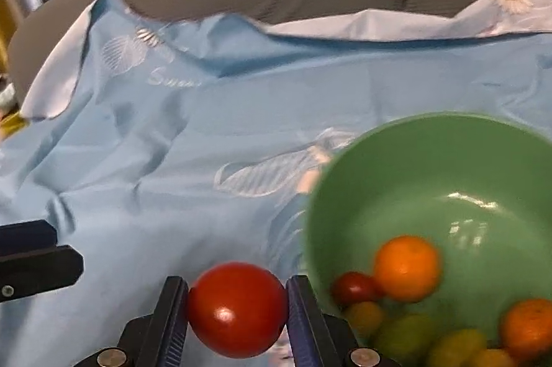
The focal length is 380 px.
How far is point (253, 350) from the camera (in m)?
0.107
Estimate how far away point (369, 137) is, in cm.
25.9
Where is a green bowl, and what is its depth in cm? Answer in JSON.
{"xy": [516, 217], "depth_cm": 23.8}
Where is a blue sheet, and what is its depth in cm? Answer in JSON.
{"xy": [181, 150], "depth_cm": 43.9}
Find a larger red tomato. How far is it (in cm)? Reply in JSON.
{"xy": [236, 304], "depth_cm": 10.7}
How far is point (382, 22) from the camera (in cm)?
48.6
